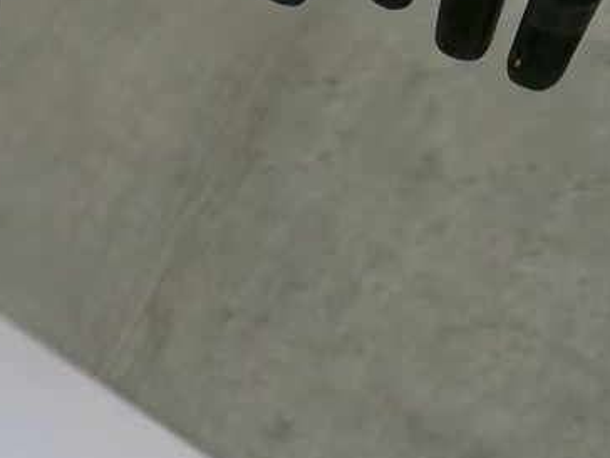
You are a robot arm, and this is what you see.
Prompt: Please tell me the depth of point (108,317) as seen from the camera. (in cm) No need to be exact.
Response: 75 centimetres

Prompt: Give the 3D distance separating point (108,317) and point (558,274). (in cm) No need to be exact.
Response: 49 centimetres

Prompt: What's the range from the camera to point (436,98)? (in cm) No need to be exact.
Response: 68 centimetres

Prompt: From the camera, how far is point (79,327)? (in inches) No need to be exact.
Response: 30 inches

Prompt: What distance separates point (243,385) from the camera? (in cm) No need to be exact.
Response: 72 centimetres

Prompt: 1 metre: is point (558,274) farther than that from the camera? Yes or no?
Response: No

